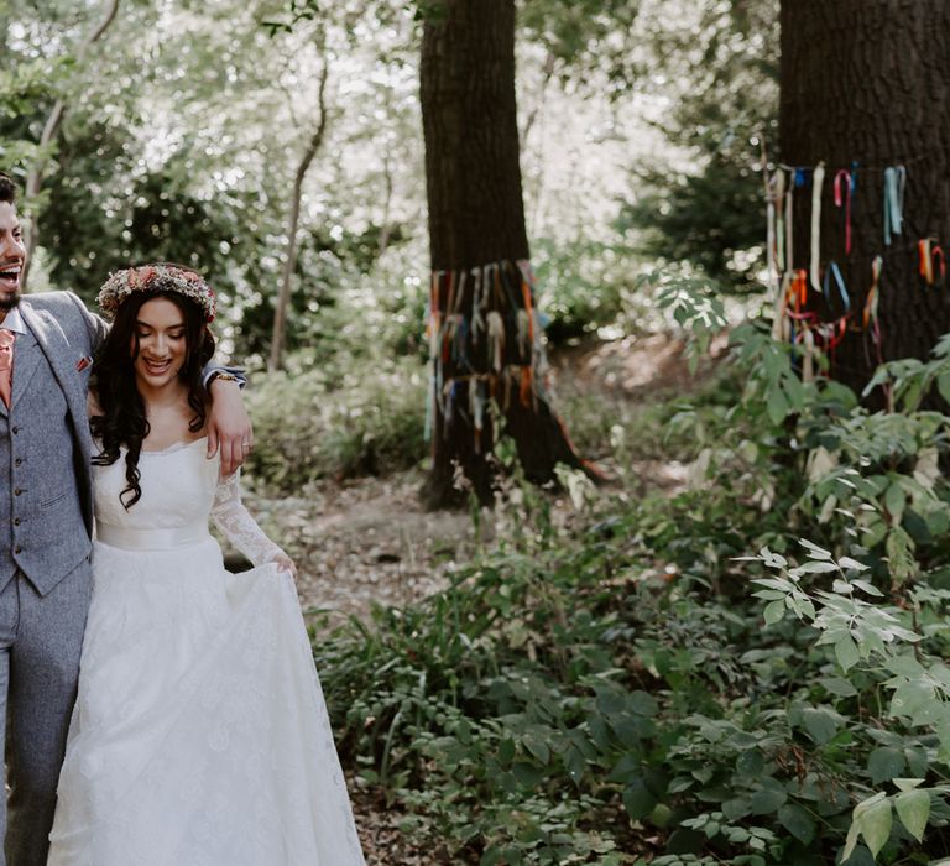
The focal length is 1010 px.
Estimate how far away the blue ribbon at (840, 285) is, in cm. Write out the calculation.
Edges: (831, 261), (846, 311)
Physical span: about 24.1 cm
Span in the image = sqrt((846 - 831)^2 + (311 - 261)^2) = 52 px
Distance from the camera = focal length * physical span / span in the image = 1010 * 24.1 / 52 = 468.1 cm
